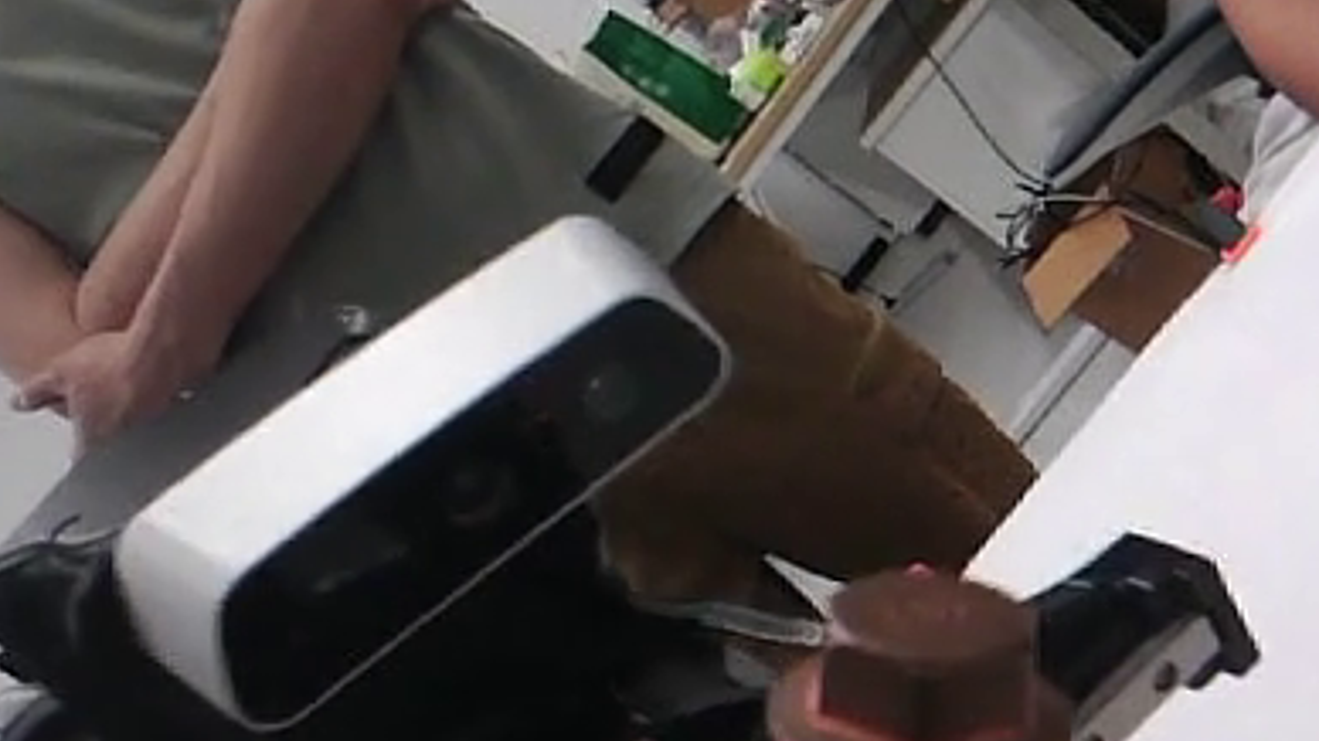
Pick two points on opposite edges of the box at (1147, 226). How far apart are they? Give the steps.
Real span ~ 20.4 cm
Edges: (1069, 314), (1194, 175)
Span in pixels = sqrt((1194 - 1069)**2 + (314 - 175)**2) = 187 px
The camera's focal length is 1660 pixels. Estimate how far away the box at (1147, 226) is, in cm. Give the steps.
Distance = focal length * real span / span in pixels = 1660 * 20.4 / 187 = 181.1 cm
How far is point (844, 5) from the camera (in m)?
2.21
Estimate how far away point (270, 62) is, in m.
0.82
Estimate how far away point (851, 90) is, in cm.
243.4
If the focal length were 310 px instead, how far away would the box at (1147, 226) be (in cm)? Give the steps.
Distance = focal length * real span / span in pixels = 310 * 20.4 / 187 = 33.8 cm
